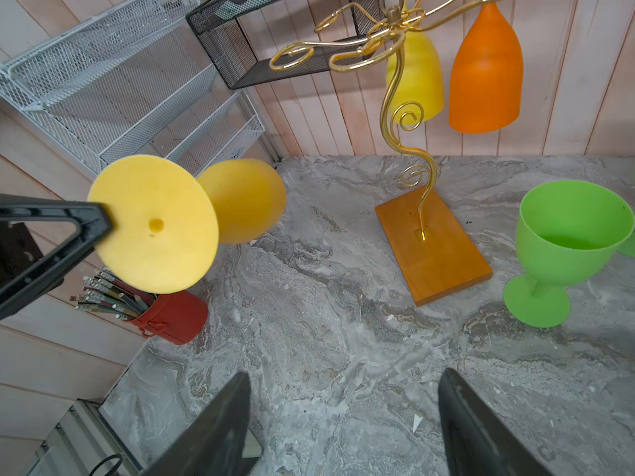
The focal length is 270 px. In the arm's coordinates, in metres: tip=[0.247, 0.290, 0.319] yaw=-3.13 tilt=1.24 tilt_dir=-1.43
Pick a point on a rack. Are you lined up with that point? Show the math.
Rack: at (434, 247)
Going straight down, the gripper lands at: (437, 465)
Offset right in the picture ~ 0.060 m
Offset up in the picture ~ 0.265 m
Picture right, in the arm's axes = (cos(yaw), sin(yaw)) = (cos(-3.13), sin(-3.13)) = (-1.000, -0.012)
Picture up, in the arm's axes = (-sin(yaw), cos(yaw)) = (0.012, -1.000)
Move = offset right * picture right + offset up * picture up = 0.060 * (-1.000, -0.012) + 0.265 * (0.012, -1.000) = (-0.057, -0.266) m
Target = tip + move = (0.247, 0.290) + (-0.057, -0.266) = (0.190, 0.024) m
Length of the move = sqrt((-0.057)**2 + (-0.266)**2) = 0.272 m
Lined up (within 0.02 m)? 0.272 >= 0.02, so no
